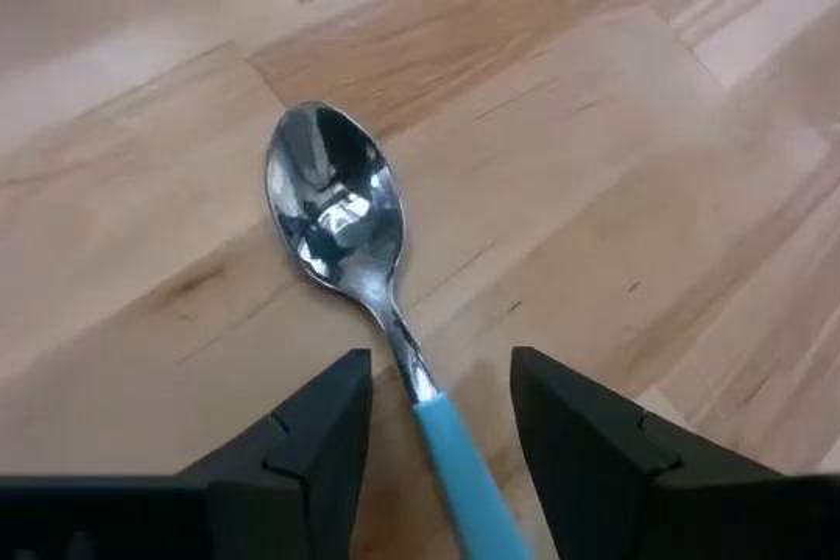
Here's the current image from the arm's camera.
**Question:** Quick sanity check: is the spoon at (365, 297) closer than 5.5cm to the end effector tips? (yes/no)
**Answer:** Yes

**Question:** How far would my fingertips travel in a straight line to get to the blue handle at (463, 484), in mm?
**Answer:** 24mm

